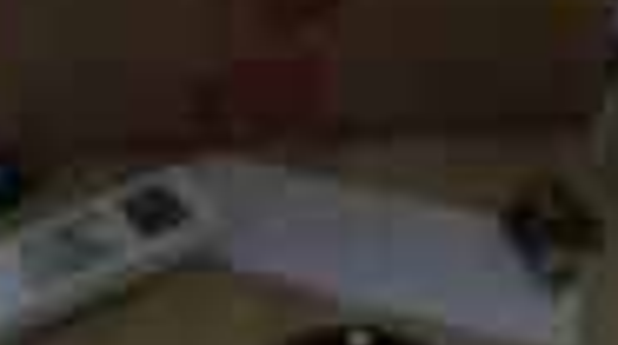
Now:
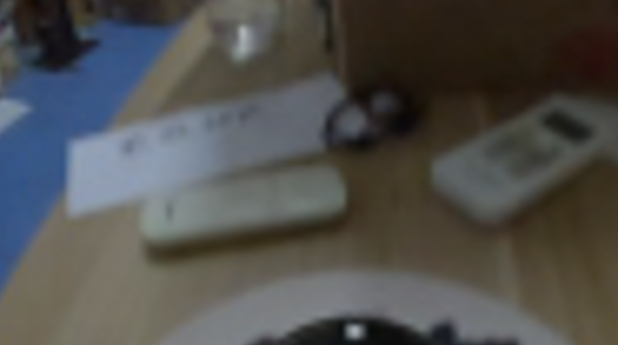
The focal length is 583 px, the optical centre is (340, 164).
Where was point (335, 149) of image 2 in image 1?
out of view
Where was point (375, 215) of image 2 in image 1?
out of view
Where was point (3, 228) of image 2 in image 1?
out of view
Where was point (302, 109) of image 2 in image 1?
out of view
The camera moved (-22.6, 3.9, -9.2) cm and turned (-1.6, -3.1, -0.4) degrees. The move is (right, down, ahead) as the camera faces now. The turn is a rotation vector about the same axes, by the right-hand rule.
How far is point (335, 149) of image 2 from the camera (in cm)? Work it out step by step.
In image 1: out of view, so can't triangulate
Estimated depth: about 39.3 cm
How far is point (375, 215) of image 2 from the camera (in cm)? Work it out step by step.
In image 1: out of view, so can't triangulate
Estimated depth: about 33.6 cm
